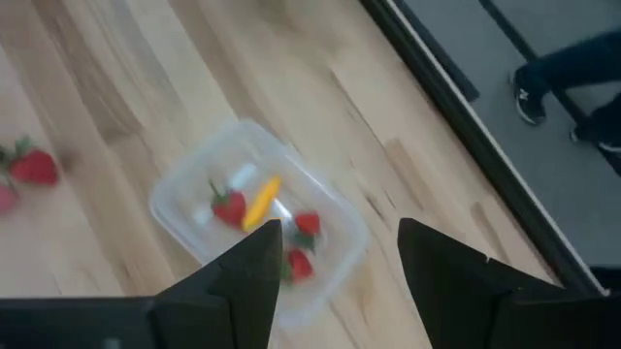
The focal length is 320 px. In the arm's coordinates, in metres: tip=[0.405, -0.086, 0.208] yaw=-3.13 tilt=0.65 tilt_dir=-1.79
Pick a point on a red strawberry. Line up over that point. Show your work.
Red strawberry: at (227, 204)
Spot straight below the gripper: (284, 252)
Gap right in the picture ≈ -0.056 m
Gap up in the picture ≈ 0.044 m
Picture right, in the arm's axes = (cos(yaw), sin(yaw)) = (cos(-3.13), sin(-3.13)) = (-1.000, -0.012)
Picture up, in the arm's axes = (-sin(yaw), cos(yaw)) = (0.012, -1.000)
Move = gap right × picture right + gap up × picture up = -0.056 × (-1.000, -0.012) + 0.044 × (0.012, -1.000) = (0.057, -0.043) m
Goal = tip + move = (0.405, -0.086) + (0.057, -0.043) = (0.462, -0.129) m
Length of the move = √(0.057² + (-0.043)²) = 0.071 m
Already lined up (within 0.02 m)? 0.071 ≥ 0.02, so no
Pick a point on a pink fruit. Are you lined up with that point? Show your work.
Pink fruit: at (10, 199)
Spot straight below the gripper: (284, 252)
Gap right in the picture ≈ -0.255 m
Gap up in the picture ≈ 0.046 m
Picture right, in the arm's axes = (cos(yaw), sin(yaw)) = (cos(-3.13), sin(-3.13)) = (-1.000, -0.012)
Picture up, in the arm's axes = (-sin(yaw), cos(yaw)) = (0.012, -1.000)
Move = gap right × picture right + gap up × picture up = -0.255 × (-1.000, -0.012) + 0.046 × (0.012, -1.000) = (0.256, -0.043) m
Goal = tip + move = (0.405, -0.086) + (0.256, -0.043) = (0.661, -0.129) m
Length of the move = √(0.256² + (-0.043)²) = 0.260 m
Lined up (within 0.02 m)? 0.260 ≥ 0.02, so no
